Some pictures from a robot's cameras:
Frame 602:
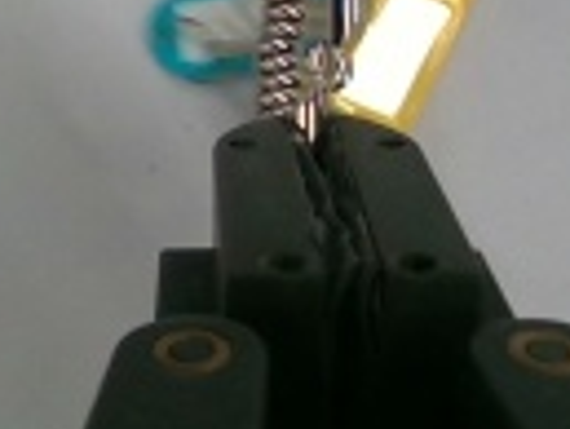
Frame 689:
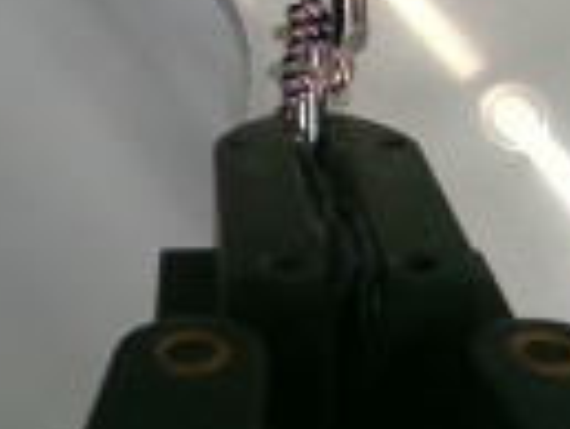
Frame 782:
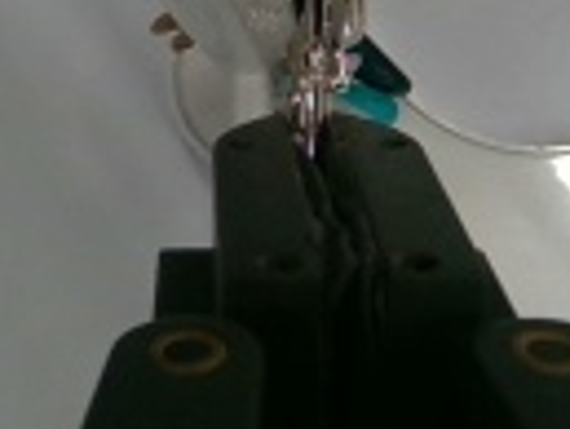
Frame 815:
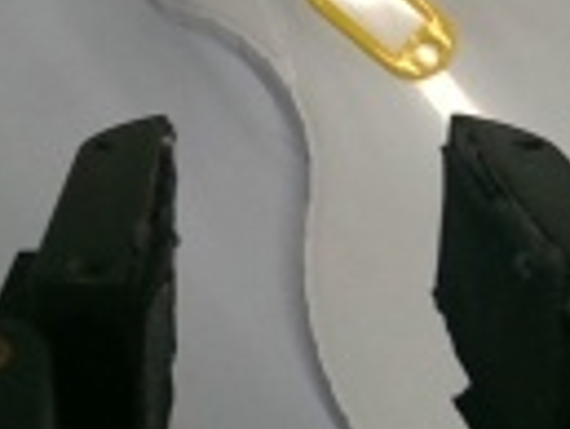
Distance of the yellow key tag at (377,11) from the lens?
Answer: 27.8 centimeters
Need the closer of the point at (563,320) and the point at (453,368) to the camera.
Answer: the point at (563,320)
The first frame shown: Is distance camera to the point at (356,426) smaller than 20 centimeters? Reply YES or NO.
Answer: YES
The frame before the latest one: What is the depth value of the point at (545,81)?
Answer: 27.1 centimeters
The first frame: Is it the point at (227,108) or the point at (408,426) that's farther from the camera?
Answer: the point at (227,108)
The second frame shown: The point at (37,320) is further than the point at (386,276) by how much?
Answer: 24.5 centimeters
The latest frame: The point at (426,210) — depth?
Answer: 26.5 centimeters
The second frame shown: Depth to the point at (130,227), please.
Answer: 32.5 centimeters
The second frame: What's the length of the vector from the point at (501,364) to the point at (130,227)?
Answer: 26.1 centimeters
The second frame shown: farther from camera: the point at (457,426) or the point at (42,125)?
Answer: the point at (42,125)
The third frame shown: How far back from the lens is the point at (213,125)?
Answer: 26.7 centimeters
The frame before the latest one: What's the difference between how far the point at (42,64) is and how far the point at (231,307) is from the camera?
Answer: 20.0 centimeters
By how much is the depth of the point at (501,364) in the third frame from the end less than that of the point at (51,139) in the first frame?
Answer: 15.8 centimeters
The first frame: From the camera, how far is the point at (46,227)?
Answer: 23.4 centimeters
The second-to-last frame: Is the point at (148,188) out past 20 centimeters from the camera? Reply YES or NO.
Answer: YES
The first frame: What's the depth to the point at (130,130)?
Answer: 22.8 centimeters
